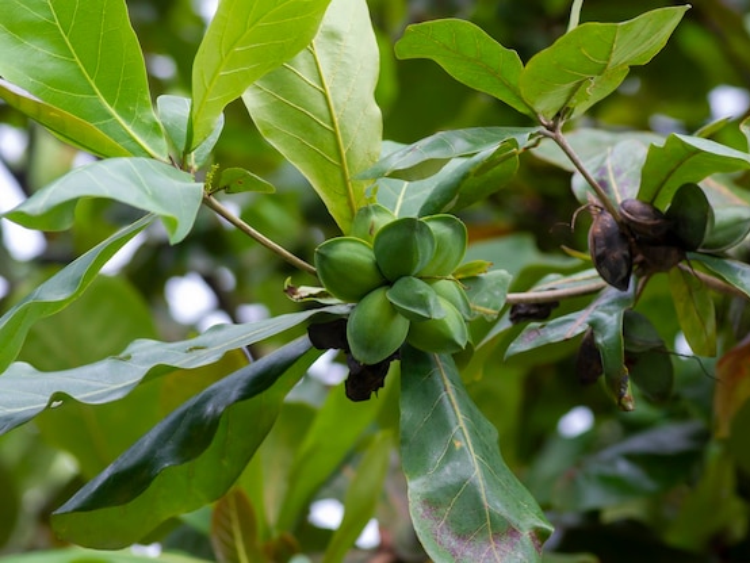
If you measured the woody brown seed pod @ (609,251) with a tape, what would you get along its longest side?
1.8 inches
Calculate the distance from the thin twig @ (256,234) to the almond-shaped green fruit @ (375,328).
3.3 inches
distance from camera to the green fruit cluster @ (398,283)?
32.9 inches
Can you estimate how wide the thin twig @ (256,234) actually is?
0.2 inches
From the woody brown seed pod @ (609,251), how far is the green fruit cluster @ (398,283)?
5.2 inches
